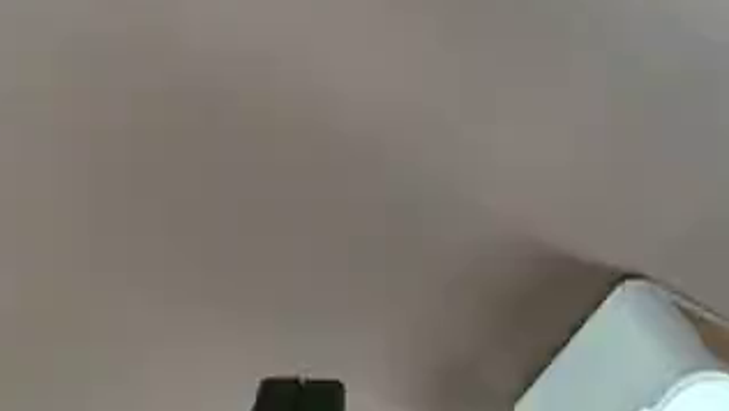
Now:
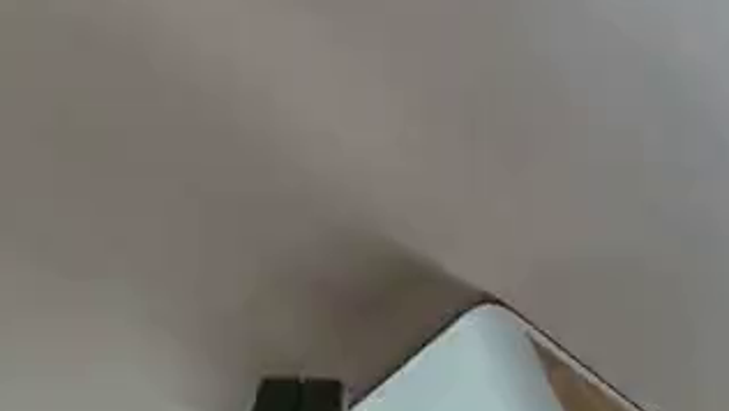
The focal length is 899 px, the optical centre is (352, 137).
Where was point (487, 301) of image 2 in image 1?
[632, 277]
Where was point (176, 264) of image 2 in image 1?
[368, 287]
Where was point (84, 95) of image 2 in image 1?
[280, 164]
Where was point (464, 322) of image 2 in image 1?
[615, 297]
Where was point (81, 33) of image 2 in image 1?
[273, 116]
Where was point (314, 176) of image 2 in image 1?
[470, 196]
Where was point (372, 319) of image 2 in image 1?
[535, 308]
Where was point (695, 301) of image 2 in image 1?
out of view
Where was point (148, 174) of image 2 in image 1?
[337, 217]
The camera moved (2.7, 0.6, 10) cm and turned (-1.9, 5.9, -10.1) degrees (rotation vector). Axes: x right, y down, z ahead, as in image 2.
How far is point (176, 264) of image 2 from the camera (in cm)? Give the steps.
Match in image 1: (368, 287)
Lens distortion: small
Corrected for the turn = (368, 287) rotated by (1.9, -5.9, 10.1) degrees = (252, 250)
Shift in x = 252 - 176 = 76 px
Pixels from centre = 252 - 352 = -100 px
Depth = (focal length * move right - pixels from centre * move ahead) / shift = (899 * 2.7 - (-100) * 10) / 76 = (2427.3 - (-1000)) / 76 = 3427.3 / 76 = 45.1 cm
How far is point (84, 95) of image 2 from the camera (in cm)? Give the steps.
Match in image 1: (280, 164)
Lens distortion: small
Corrected for the turn = (280, 164) rotated by (1.9, -5.9, 10.1) degrees = (185, 113)
Shift in x = 185 - 84 = 101 px
Pixels from centre = 185 - 352 = -167 px
Depth = (focal length * move right - pixels from centre * move ahead) / shift = (899 * 2.7 - (-167) * 10) / 101 = (2427.3 - (-1670)) / 101 = 4097.3 / 101 = 40.6 cm
